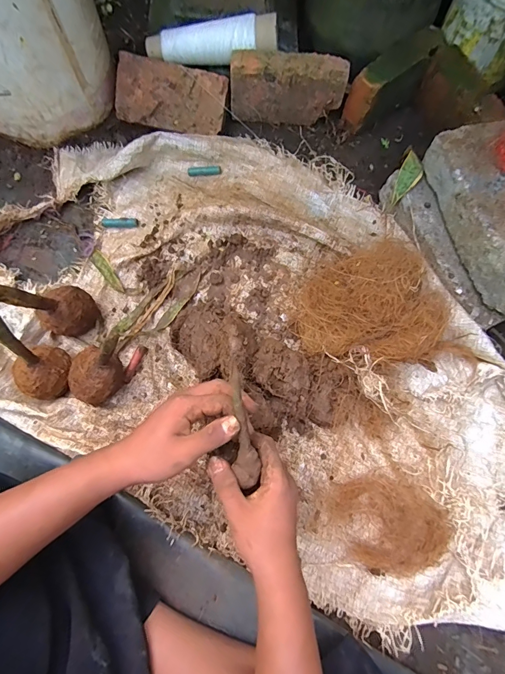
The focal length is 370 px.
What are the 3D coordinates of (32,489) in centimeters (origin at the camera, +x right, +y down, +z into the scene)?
(-18.6, 12.9, 31.2)

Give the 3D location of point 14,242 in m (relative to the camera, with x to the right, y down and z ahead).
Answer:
(-0.402, -0.159, 0.623)

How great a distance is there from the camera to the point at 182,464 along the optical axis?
13.34 inches

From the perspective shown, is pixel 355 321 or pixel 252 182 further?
pixel 252 182

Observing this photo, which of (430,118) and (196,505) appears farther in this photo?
(430,118)

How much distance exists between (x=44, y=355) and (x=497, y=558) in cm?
66.1

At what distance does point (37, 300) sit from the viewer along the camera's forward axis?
0.458m

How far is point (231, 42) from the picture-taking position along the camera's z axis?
2.015 feet

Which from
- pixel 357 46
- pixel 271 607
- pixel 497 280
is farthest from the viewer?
pixel 357 46

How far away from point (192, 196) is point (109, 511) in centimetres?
49.9

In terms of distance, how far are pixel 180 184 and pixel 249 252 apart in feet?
0.612

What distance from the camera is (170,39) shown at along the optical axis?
62.9cm

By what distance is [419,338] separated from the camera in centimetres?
50.3

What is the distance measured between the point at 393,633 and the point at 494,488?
23.6 centimetres

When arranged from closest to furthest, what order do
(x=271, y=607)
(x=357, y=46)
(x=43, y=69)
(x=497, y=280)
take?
(x=271, y=607), (x=497, y=280), (x=43, y=69), (x=357, y=46)

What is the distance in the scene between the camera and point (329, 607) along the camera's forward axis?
0.468 metres

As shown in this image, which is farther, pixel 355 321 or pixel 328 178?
pixel 328 178

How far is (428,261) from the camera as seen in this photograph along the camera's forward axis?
0.571m

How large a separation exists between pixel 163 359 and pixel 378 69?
592 mm

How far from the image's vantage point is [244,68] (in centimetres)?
60.7

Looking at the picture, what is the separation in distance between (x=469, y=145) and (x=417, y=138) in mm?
215

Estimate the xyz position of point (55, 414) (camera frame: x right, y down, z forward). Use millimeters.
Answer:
(-275, 108, 512)

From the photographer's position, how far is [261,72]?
612 mm
